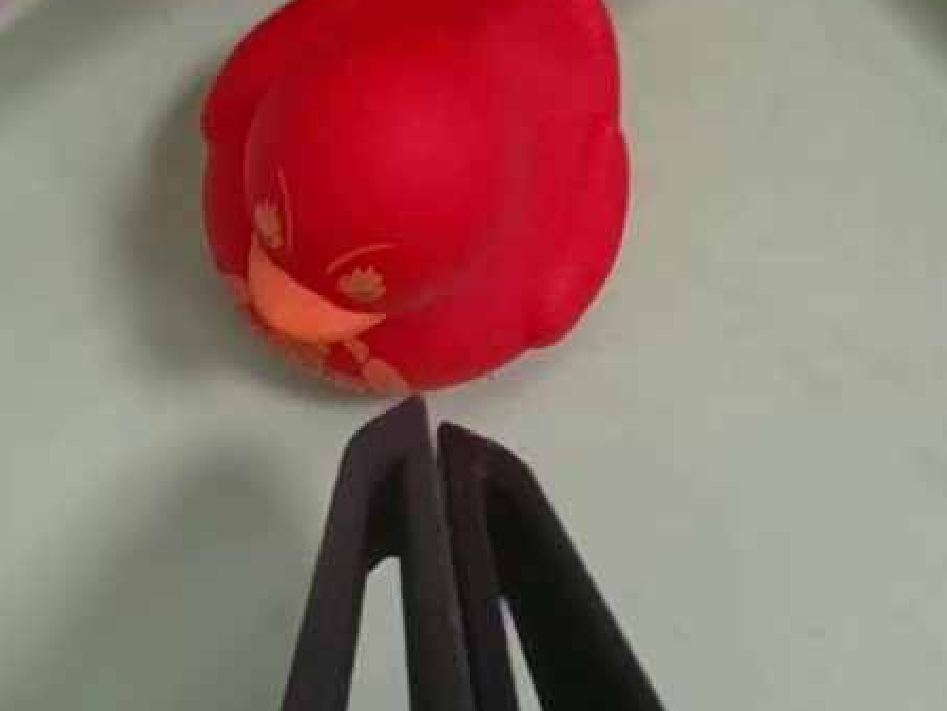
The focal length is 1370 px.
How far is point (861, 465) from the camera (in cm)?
15.6
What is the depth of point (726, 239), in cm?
16.1
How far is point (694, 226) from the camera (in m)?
0.161
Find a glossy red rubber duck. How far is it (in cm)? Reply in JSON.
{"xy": [416, 152], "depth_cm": 12.1}
